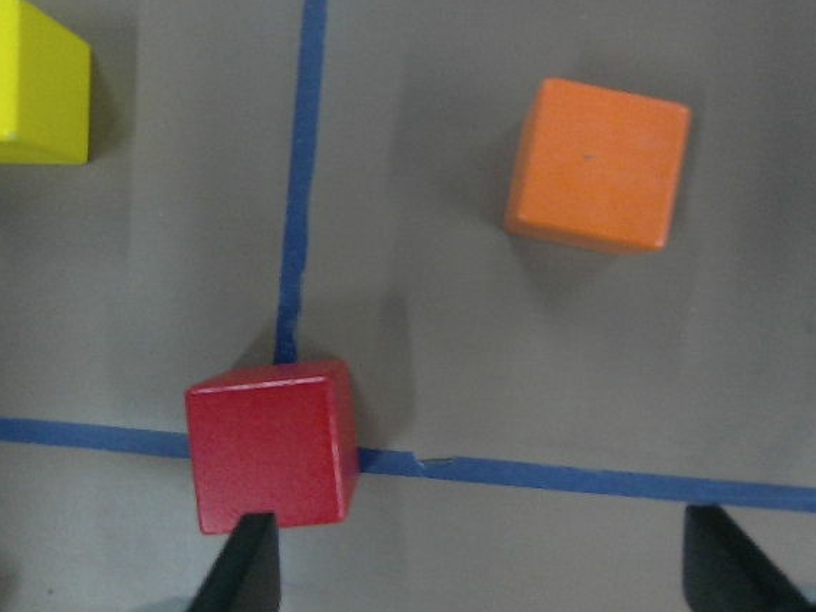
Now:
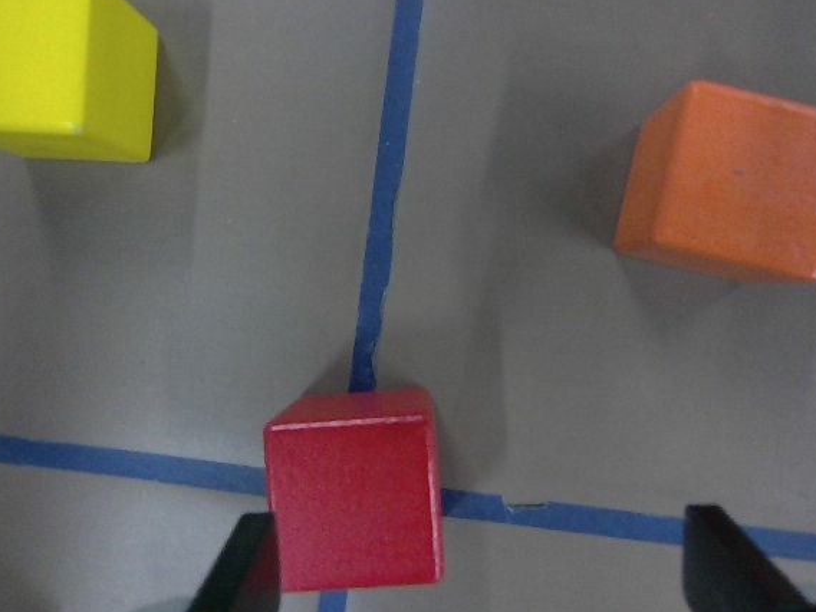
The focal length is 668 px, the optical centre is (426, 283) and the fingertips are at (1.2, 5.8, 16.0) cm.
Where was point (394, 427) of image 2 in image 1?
[299, 387]
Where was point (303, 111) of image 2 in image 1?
[224, 114]
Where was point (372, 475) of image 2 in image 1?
[281, 429]
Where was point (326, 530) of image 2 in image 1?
[242, 479]
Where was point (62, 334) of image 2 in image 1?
[14, 321]
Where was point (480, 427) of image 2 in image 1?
[392, 392]
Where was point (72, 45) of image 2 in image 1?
[5, 63]
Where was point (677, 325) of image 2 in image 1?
[564, 295]
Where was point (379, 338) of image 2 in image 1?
[299, 315]
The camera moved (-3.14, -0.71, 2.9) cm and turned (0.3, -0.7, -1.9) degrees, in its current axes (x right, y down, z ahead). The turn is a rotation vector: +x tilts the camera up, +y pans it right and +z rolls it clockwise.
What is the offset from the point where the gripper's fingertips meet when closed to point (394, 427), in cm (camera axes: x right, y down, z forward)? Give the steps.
Match in image 1: (299, 387)
Lens distortion: small
Without the rotation = (299, 387) rotated by (-0.3, 0.7, 1.9) degrees = (304, 386)
Disparity in x = 304 - 394 = -90 px
Pixels from centre = 304 - 426 = -122 px
Depth = (focal length * move right - pixels from centre * move ahead) / disparity = (668 * (-3.14) - (-122) * 2.9) / (-90) = (-2097.52 - (-353.8)) / (-90) = -1743.72 / (-90) = 19.4 cm
Right of the camera = (x - centre x) * depth / focal length = (394 - 426) * 19.4 / 668 = -0.9 cm
Down from the camera = (y - centre y) * depth / focal length = (427 - 283) * 19.4 / 668 = 4.2 cm
Offset = (right, down, depth) - fingertips = (-0.9, 4.2, 19.4) - (1.2, 5.8, 16.0) = (-2.1, -1.6, 3.4) cm
Between the fingers? no
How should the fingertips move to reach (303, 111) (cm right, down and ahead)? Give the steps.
Match in image 1: (224, 114)
Lens distortion: small
Without the rotation = (224, 114) rotated by (-0.3, 0.7, 1.9) degrees = (239, 112)
Disparity in x = 239 - 303 = -64 px
Pixels from centre = 239 - 426 = -187 px
Depth = (focal length * move right - pixels from centre * move ahead) / disparity = (668 * (-3.14) - (-187) * 2.9) / (-64) = (-2097.52 - (-542.3)) / (-64) = -1555.22 / (-64) = 24.3 cm
Right of the camera = (x - centre x) * depth / focal length = (303 - 426) * 24.3 / 668 = -4.5 cm
Down from the camera = (y - centre y) * depth / focal length = (111 - 283) * 24.3 / 668 = -6.3 cm
Offset = (right, down, depth) - fingertips = (-4.5, -6.3, 24.3) - (1.2, 5.8, 16.0) = (-5.7, -12.1, 8.3) cm
Between the fingers? no
